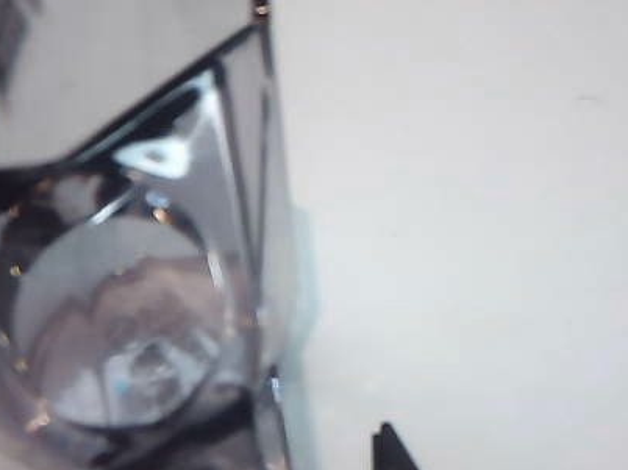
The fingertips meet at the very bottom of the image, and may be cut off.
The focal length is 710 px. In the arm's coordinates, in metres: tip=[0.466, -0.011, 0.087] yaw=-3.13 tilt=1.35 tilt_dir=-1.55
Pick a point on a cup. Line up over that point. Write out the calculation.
Cup: pixel (53, 111)
Going straight down, the gripper lands: below the image
Gap right in the image ≈ -0.089 m
Gap up in the image ≈ 0.135 m
Image right, in the arm's axes = (cos(yaw), sin(yaw)) = (cos(-3.13), sin(-3.13)) = (-1.000, -0.012)
Image up, in the arm's axes = (-sin(yaw), cos(yaw)) = (0.012, -1.000)
Move = gap right × image right + gap up × image up = -0.089 × (-1.000, -0.012) + 0.135 × (0.012, -1.000) = (0.091, -0.134) m
Goal = tip + move = (0.466, -0.011) + (0.091, -0.134) = (0.557, -0.145) m
Length of the move = √(0.091² + (-0.134)²) = 0.162 m
Already lined up (within 0.02 m)? 0.162 ≥ 0.02, so no
